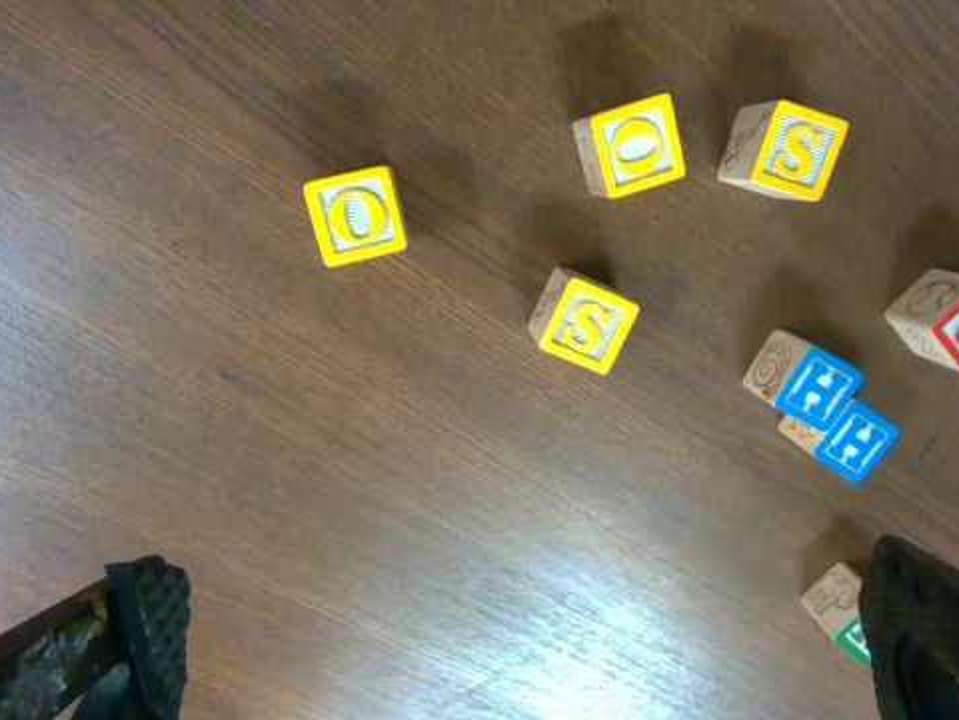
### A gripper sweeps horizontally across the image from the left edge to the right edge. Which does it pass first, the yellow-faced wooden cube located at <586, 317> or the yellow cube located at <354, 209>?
the yellow cube

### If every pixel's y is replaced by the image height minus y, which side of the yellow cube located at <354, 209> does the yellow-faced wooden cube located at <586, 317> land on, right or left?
right

